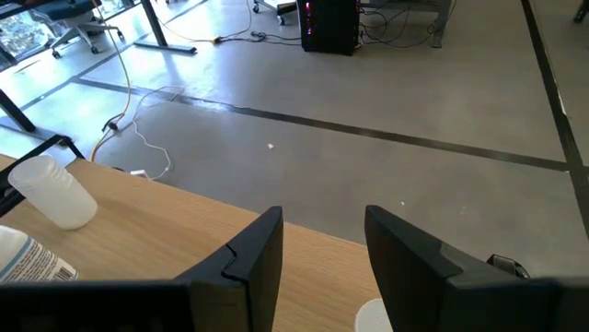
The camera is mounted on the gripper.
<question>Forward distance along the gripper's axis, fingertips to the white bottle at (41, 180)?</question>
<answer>0.107 metres</answer>
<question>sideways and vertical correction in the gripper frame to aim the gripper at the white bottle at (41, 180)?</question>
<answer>0.205 metres to the left, then 0.032 metres down</answer>
